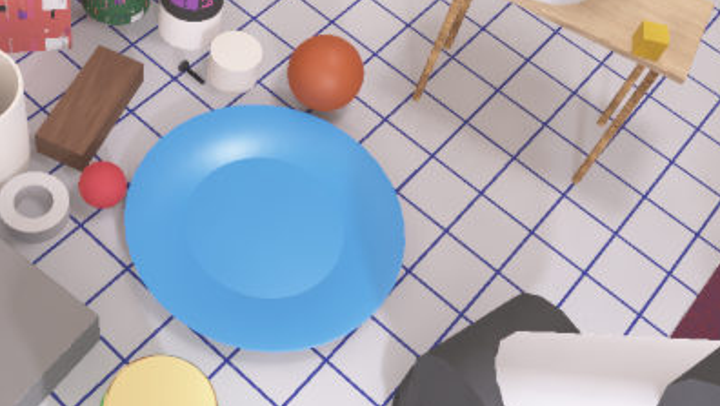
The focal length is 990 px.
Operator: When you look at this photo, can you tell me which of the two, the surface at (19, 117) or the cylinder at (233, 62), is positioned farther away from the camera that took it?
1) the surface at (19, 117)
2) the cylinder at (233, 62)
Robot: 2) the cylinder at (233, 62)
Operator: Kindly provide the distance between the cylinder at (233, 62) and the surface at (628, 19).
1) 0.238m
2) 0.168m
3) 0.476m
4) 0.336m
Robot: 4) 0.336m
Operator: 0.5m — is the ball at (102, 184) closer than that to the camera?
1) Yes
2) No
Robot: 2) No
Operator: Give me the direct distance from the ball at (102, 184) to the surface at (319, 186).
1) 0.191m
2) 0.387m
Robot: 1) 0.191m
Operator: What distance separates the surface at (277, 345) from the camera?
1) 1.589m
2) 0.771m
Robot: 2) 0.771m
